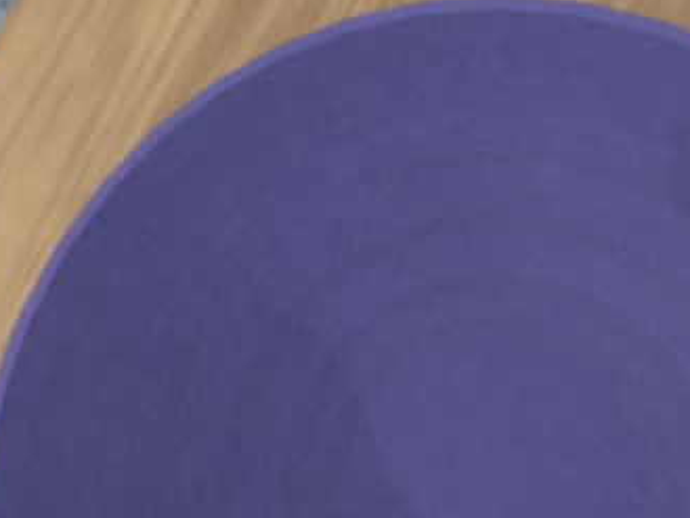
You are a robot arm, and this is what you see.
Say whether the surface at (x=110, y=57) is located less than 57 cm from the camera that shot this.
=> yep
Estimate how far from the lens the surface at (x=581, y=265) is.
=> I'd say 20 cm.
Quick one: depth of the bowl at (x=479, y=380)?
=> Its depth is about 21 cm.
Could you estimate how far the surface at (x=451, y=103) is from the camera?
=> Approximately 19 cm.
What distance separates the surface at (x=303, y=317) from the camera?
=> Roughly 22 cm from the viewpoint.
